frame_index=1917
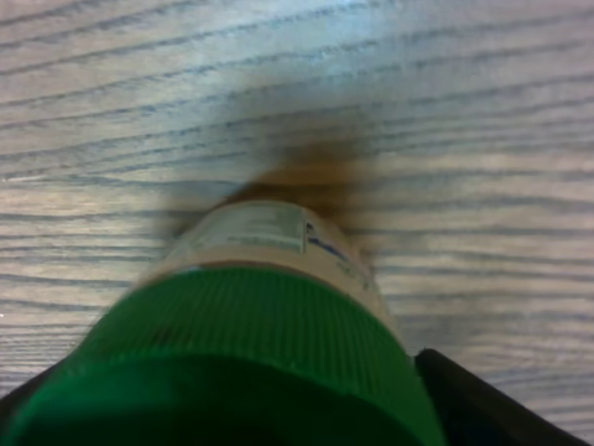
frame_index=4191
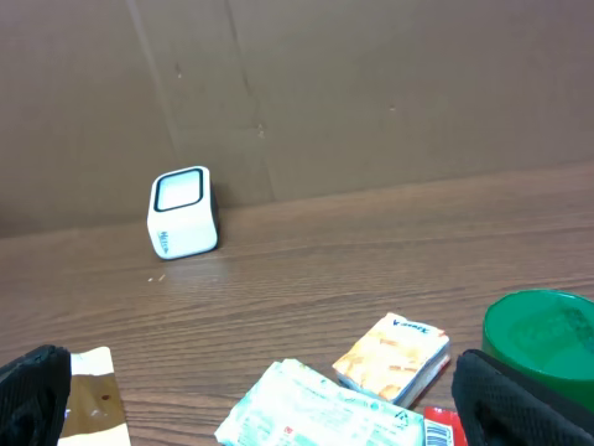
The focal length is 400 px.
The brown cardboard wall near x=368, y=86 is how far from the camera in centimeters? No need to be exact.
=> 55 cm
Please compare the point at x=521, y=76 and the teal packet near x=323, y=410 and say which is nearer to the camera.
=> the teal packet near x=323, y=410
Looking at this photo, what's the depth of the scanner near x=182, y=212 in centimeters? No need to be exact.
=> 53 cm
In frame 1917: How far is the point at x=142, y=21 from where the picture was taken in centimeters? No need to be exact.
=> 11 cm
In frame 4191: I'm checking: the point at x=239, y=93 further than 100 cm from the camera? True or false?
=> false
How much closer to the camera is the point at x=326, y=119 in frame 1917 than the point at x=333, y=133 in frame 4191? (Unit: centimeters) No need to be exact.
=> 47 cm
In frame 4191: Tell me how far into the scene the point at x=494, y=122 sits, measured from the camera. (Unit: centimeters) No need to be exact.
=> 55 cm
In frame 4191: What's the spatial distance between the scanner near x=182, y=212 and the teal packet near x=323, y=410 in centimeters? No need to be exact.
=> 34 cm
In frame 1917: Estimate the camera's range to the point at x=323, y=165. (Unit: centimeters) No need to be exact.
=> 12 cm
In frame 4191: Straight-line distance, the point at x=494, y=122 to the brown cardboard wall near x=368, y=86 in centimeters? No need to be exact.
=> 17 cm
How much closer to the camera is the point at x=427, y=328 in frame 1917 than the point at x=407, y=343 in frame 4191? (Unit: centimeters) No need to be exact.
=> 17 cm
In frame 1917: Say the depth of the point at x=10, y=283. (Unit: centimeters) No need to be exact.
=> 13 cm
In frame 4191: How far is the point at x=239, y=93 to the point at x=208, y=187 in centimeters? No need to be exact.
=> 15 cm
